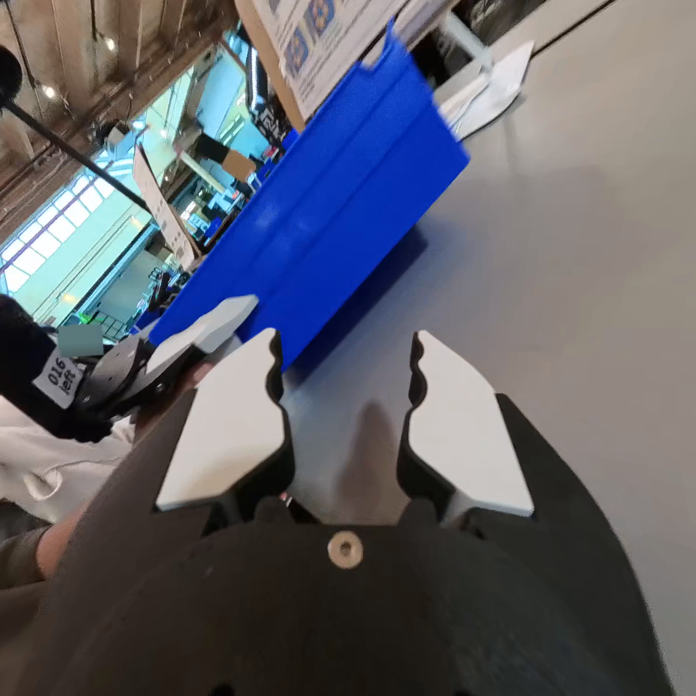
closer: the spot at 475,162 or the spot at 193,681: spot at 193,681
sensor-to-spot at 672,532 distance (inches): 4.1
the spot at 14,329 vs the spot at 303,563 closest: spot at 303,563
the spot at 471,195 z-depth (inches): 11.9
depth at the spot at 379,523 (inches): 7.1
